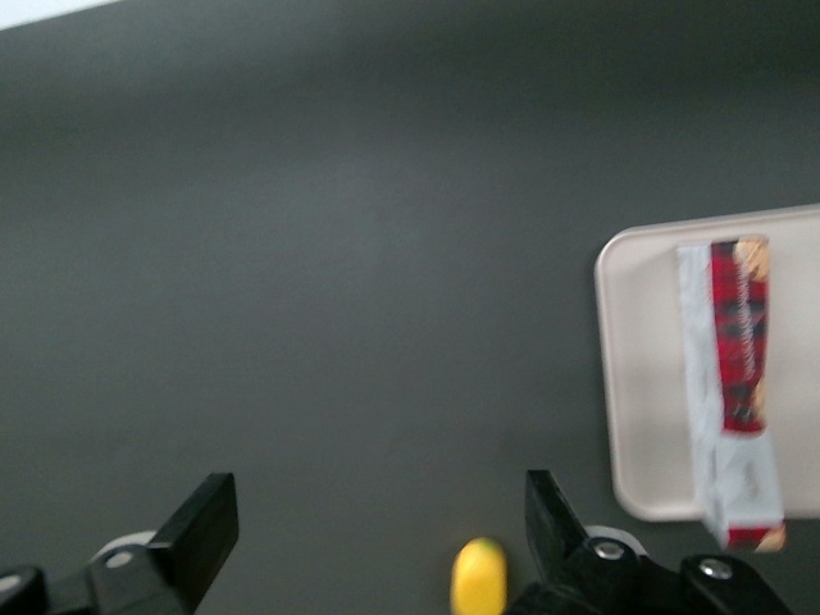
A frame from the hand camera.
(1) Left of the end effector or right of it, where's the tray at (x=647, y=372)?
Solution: Right
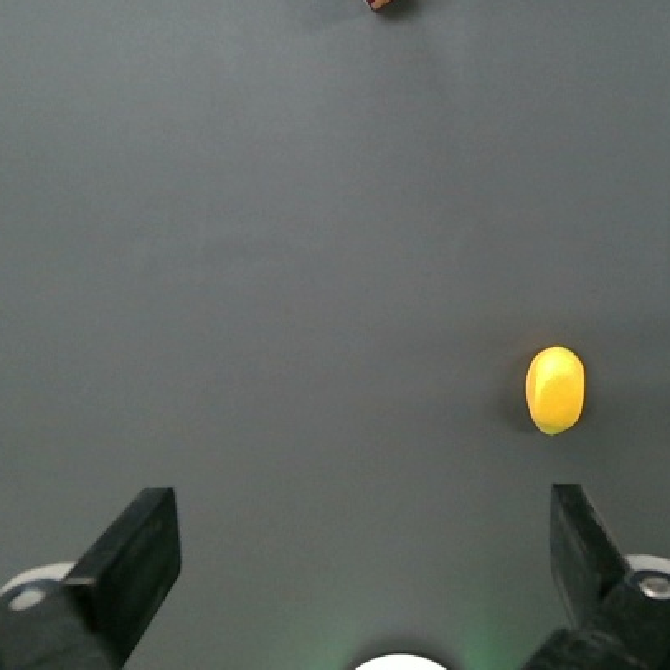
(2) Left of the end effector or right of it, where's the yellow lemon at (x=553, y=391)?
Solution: Right
